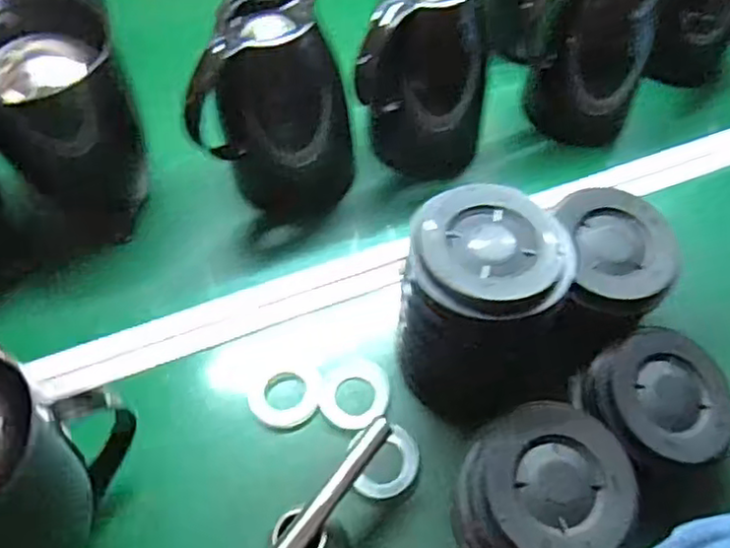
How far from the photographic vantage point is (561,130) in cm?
74.1

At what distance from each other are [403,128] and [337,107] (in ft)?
0.28

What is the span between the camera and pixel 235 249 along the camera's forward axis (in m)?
0.74

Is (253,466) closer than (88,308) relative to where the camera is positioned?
Yes

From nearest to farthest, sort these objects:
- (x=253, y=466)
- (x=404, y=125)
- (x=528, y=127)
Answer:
(x=253, y=466), (x=404, y=125), (x=528, y=127)

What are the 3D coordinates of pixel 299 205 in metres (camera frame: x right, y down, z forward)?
(-0.061, -0.070, 0.698)

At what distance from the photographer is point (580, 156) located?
753 millimetres

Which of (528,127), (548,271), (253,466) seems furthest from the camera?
(528,127)

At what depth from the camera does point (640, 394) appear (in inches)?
20.47

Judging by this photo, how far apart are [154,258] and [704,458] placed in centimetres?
55.2

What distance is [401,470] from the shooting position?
56.0cm

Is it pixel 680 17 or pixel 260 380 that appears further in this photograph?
pixel 680 17

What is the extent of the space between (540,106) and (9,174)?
1.732 feet

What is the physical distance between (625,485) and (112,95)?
1.807ft

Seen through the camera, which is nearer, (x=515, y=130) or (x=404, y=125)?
(x=404, y=125)

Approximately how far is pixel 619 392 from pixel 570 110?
348mm

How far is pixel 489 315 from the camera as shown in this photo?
18.68 inches

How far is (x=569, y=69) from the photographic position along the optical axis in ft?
2.29

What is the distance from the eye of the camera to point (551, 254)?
1.581 feet

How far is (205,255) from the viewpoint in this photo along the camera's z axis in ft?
2.41

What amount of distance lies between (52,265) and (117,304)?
0.226ft

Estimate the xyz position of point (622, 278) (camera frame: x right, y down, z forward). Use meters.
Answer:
(0.216, 0.004, 0.537)

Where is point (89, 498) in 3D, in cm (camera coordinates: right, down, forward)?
(-18.4, 15.3, 49.5)
